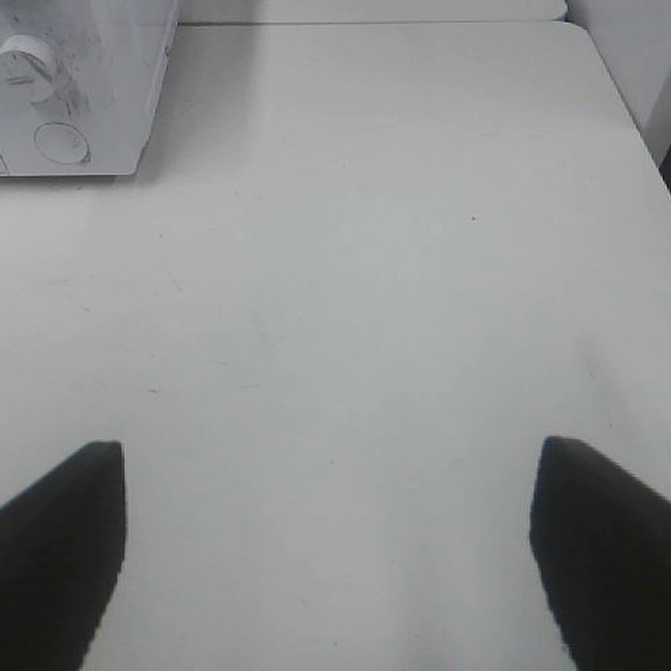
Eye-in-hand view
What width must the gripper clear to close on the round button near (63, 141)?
About 3.7 cm
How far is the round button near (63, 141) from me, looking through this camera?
About 49.1 cm
